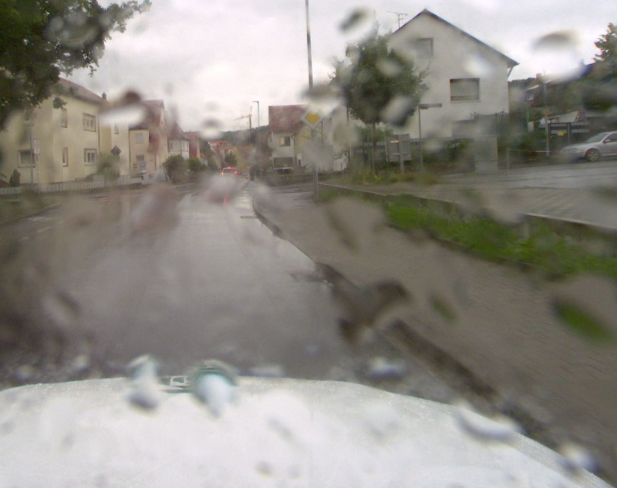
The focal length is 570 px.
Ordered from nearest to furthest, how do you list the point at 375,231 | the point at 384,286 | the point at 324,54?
the point at 384,286 < the point at 375,231 < the point at 324,54

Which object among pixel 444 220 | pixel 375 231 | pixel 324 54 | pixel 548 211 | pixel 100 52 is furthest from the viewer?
pixel 324 54

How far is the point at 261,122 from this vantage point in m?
18.0

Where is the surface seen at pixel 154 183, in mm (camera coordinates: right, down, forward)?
(-14741, -5496, 52163)

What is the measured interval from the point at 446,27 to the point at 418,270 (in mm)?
34143

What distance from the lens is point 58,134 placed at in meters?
36.0

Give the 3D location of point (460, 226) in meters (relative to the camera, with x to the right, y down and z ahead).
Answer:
(2.04, -0.31, 8.88)

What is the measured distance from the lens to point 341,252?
970 cm

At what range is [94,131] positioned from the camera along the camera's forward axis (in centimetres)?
4461

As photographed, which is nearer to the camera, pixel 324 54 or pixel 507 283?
pixel 507 283

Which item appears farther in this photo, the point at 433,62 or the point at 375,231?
the point at 433,62

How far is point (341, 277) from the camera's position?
7.67 meters

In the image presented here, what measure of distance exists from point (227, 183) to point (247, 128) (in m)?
49.7

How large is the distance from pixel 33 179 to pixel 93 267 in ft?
103

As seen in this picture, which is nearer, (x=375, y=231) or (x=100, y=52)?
(x=375, y=231)

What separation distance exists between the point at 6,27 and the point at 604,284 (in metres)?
11.4

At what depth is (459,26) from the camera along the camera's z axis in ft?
124

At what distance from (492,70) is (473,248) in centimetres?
3330

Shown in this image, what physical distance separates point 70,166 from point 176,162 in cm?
3063

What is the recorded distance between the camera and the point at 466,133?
129ft

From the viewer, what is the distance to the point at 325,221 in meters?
13.2

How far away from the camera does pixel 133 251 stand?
9671mm

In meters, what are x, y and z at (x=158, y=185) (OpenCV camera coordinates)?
(-14.79, -5.49, 53.82)
